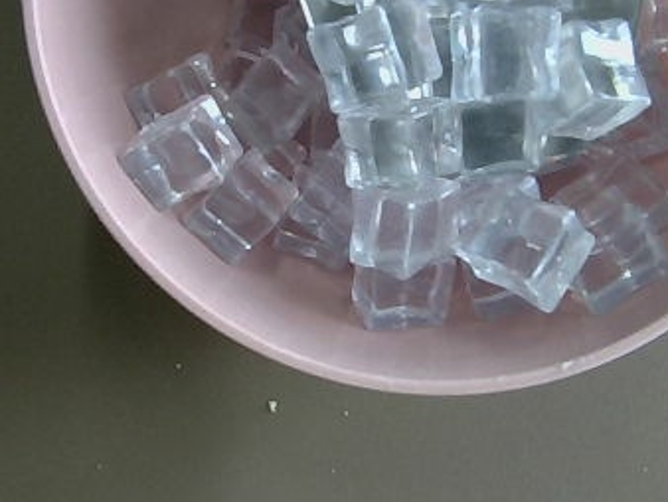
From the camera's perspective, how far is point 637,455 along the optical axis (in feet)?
1.05

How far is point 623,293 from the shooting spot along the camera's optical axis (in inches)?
9.47

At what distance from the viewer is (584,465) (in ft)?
1.05

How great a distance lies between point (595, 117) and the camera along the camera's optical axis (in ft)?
0.75

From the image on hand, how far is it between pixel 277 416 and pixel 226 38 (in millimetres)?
129

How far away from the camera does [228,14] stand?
0.29m

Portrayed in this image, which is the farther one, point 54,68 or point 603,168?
point 603,168

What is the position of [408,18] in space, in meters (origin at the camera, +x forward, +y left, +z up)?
(0.225, -0.018, 0.057)

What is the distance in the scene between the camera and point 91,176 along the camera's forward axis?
21.8 cm

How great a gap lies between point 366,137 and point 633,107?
0.213 ft

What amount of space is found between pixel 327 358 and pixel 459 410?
0.354ft

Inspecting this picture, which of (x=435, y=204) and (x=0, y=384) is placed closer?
(x=435, y=204)

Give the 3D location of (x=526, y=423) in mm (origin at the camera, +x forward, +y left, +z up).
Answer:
(320, -66, -59)

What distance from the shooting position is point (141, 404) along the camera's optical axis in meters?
0.31

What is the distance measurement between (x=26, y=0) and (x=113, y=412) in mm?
153

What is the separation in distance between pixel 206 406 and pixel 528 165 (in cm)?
14.2

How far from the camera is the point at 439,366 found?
232mm

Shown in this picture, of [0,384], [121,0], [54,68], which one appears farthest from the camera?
[0,384]

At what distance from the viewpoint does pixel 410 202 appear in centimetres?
23.5

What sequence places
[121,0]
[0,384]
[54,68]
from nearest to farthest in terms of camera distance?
[54,68]
[121,0]
[0,384]

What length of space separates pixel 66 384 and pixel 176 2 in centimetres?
13.5

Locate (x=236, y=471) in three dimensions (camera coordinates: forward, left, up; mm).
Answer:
(316, 34, -76)

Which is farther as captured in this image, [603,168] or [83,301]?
[83,301]
